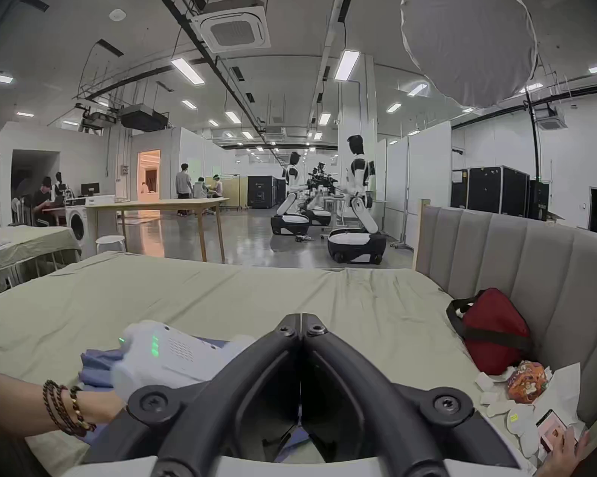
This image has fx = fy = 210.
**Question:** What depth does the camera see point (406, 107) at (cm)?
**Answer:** about 669.9 cm

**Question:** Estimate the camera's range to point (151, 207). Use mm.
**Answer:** about 1767 mm

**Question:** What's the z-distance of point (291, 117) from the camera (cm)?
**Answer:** about 832.6 cm

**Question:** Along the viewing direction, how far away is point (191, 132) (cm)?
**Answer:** about 642.7 cm

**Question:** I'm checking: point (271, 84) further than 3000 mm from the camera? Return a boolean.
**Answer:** true

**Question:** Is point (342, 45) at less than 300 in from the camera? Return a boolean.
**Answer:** true

